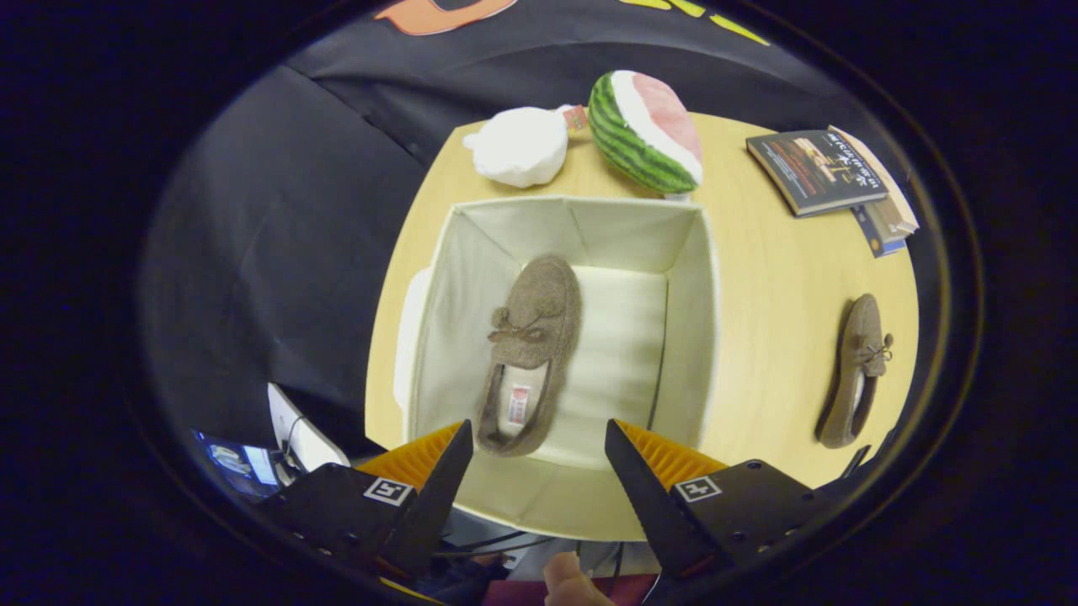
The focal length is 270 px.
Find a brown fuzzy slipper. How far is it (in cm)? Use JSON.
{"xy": [536, 321], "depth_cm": 26.1}
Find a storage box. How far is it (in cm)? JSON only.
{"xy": [634, 245], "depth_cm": 22.9}
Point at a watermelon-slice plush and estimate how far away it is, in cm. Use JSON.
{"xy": [645, 137], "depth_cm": 23.3}
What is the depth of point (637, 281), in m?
0.30
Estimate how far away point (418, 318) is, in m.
0.18
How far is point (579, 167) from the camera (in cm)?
37.3
